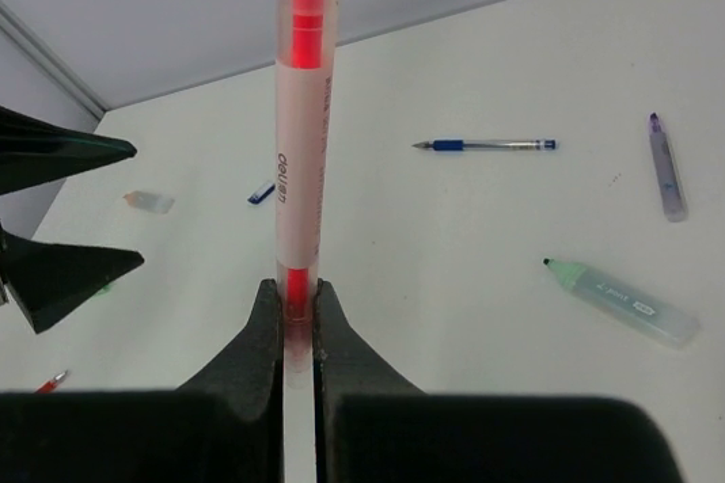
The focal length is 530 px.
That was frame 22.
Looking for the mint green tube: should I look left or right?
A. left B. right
B
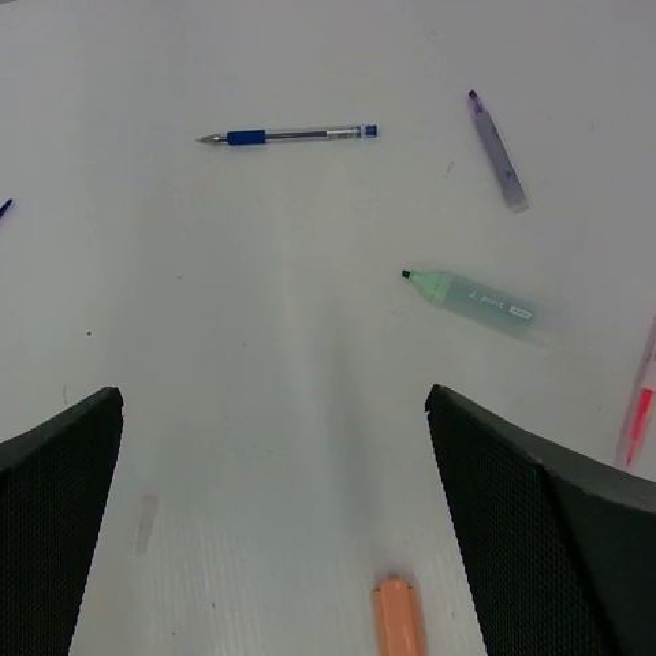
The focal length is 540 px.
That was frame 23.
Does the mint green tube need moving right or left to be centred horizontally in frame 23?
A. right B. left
B
